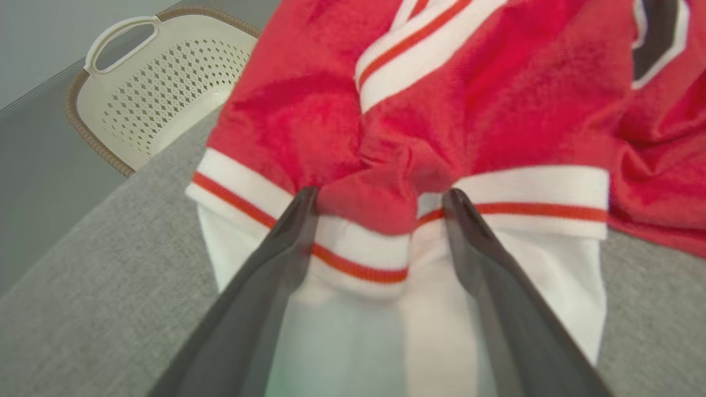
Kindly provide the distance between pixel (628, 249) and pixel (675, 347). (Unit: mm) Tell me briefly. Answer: Roughly 31 mm in a straight line.
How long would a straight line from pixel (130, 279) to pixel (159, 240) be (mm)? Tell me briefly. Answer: Somewhere around 16 mm.
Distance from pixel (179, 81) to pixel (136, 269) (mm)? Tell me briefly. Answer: Estimated: 526 mm.
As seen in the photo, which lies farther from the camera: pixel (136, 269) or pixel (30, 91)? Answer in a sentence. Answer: It would be pixel (30, 91).
